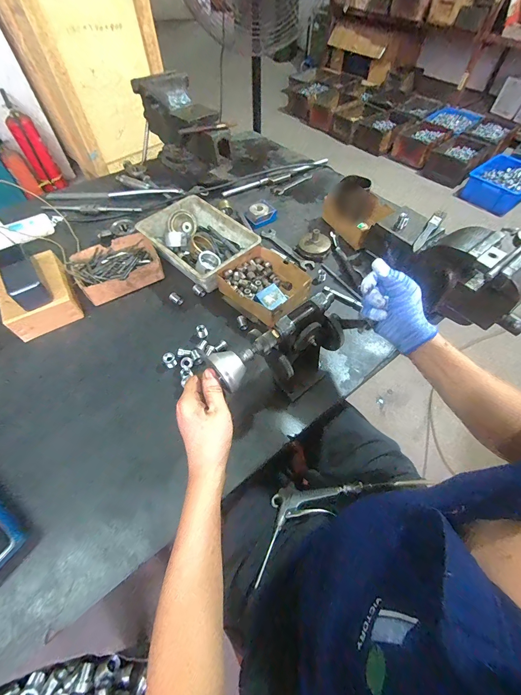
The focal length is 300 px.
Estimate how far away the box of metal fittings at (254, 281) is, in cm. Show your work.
Edge pixels: (231, 261), (295, 309)
Real size: about 17.0 cm
Size in the image = sqrt((295 - 231)^2 + (309 - 261)^2) = 80 px
Distance = focal length * real size / size in the image = 300 * 17.0 / 80 = 63.8 cm
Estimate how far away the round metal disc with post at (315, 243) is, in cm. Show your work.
Edge pixels: (325, 234), (303, 257)
Real size: about 7.5 cm
Size in the image = sqrt((325 - 303)^2 + (257 - 234)^2) = 32 px
Distance = focal length * real size / size in the image = 300 * 7.5 / 32 = 70.3 cm
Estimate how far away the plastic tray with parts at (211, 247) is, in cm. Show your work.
Edge pixels: (140, 220), (212, 291)
Real size: about 23.1 cm
Size in the image = sqrt((212 - 140)^2 + (291 - 220)^2) = 101 px
Distance = focal length * real size / size in the image = 300 * 23.1 / 101 = 68.6 cm
